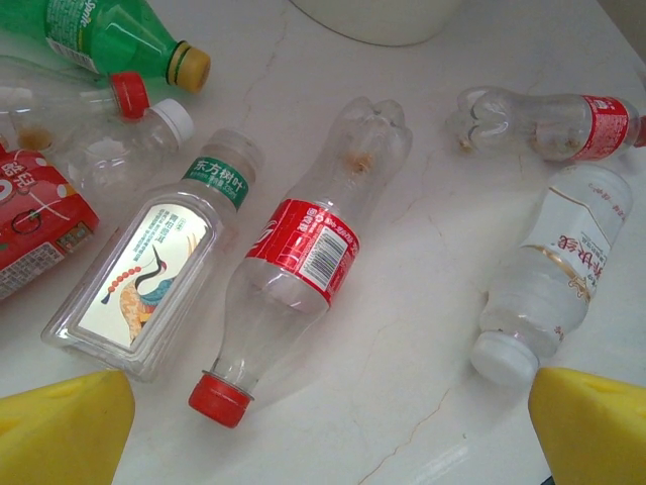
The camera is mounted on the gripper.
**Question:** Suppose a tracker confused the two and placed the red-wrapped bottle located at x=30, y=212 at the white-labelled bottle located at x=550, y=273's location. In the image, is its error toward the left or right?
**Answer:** right

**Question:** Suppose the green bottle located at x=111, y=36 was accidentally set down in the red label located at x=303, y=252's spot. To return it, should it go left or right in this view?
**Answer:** left

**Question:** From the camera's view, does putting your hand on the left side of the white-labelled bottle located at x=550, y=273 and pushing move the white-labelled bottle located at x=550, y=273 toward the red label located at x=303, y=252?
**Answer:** no

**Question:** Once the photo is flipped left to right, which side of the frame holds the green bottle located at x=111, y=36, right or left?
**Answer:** right

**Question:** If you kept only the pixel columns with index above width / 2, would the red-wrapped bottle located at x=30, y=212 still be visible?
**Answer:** no

